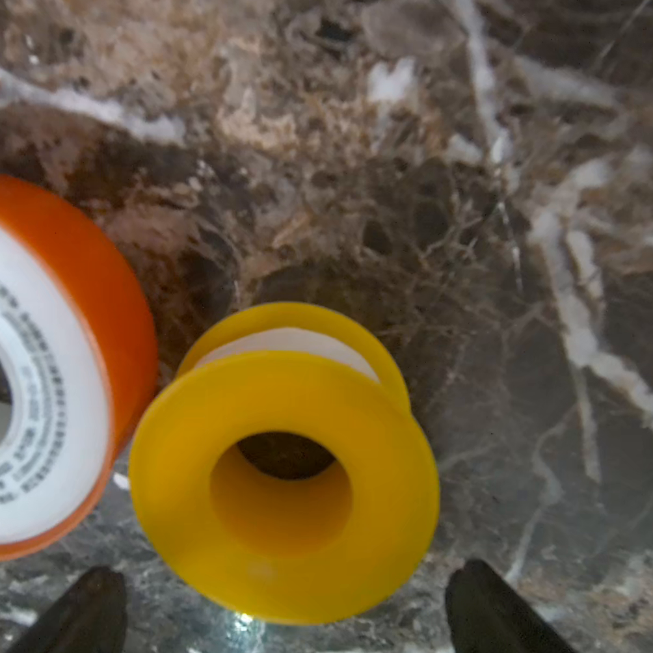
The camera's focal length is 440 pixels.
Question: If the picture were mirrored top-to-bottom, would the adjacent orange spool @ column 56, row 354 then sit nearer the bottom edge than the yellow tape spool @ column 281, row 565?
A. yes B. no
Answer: A

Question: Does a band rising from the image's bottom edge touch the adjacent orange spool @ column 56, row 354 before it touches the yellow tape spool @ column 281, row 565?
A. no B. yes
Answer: A

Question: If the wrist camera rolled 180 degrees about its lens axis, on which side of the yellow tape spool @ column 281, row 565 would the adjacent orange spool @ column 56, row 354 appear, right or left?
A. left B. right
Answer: B

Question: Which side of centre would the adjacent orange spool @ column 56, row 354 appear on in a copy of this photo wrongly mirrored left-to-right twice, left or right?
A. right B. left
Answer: B

